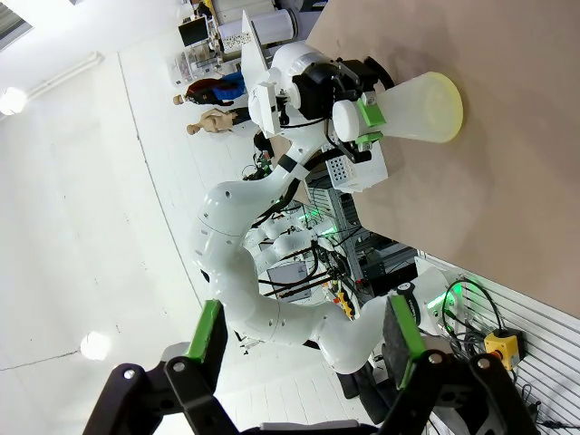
Which object has the greater depth, the surface at x=178, y=248 or the flask at x=418, y=107? -> surface at x=178, y=248
Which object has the greater depth, the surface at x=173, y=193 or the surface at x=191, y=377? -> surface at x=173, y=193
Which object has the greater depth, the surface at x=503, y=291 or the surface at x=439, y=332? -> surface at x=439, y=332
Which object has the greater depth, the surface at x=305, y=370 or the surface at x=120, y=399? -> surface at x=305, y=370
So how far is the flask at x=418, y=107 from the surface at x=439, y=332 in millimeters? Number only. -> 660
need distance the surface at x=178, y=248 to the surface at x=120, y=399
(Unit: millimeters) Number only. -> 4551
